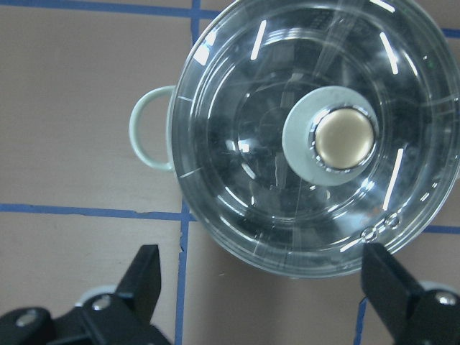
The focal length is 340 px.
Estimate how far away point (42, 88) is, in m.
0.390
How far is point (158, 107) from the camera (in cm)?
39.8
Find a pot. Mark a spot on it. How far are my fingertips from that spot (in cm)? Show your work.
Where the fingertips would meet: pixel (260, 252), depth ≈ 15.9 cm
Pot: pixel (313, 126), depth ≈ 21.7 cm
Ahead = object depth − fingertip depth = 21.7 − 15.9 = 5.8 cm
Right of the fingertips ≈ 3.9 cm
Down from the fingertips ≈ -6.8 cm
Total distance = √(ahead² + right² + down²) = √(5.8² + 3.9² + (-6.8)²) = 9.8 cm
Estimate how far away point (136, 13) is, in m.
0.381
